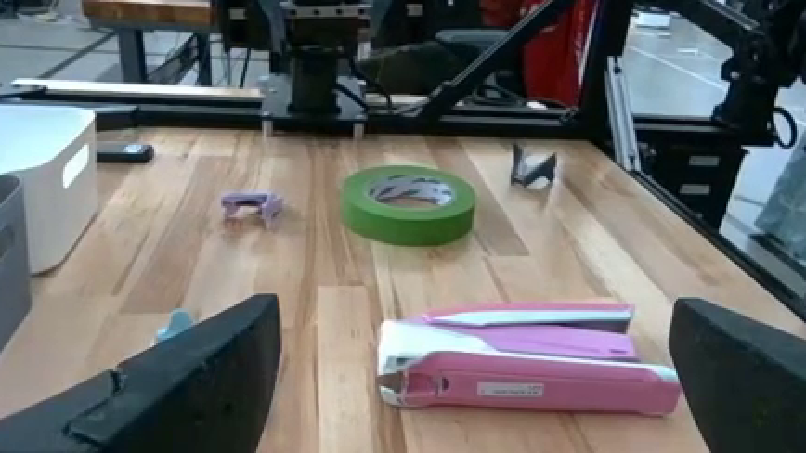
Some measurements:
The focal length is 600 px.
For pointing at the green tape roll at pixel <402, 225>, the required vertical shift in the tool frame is down.
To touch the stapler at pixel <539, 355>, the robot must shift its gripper 51 mm right, 125 mm down and 197 mm forward.
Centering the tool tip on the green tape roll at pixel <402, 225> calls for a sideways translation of 35 mm left.
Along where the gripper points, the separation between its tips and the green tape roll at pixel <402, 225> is 377 mm.
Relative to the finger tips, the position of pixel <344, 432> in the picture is lower.
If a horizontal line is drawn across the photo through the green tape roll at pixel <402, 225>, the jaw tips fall below it.
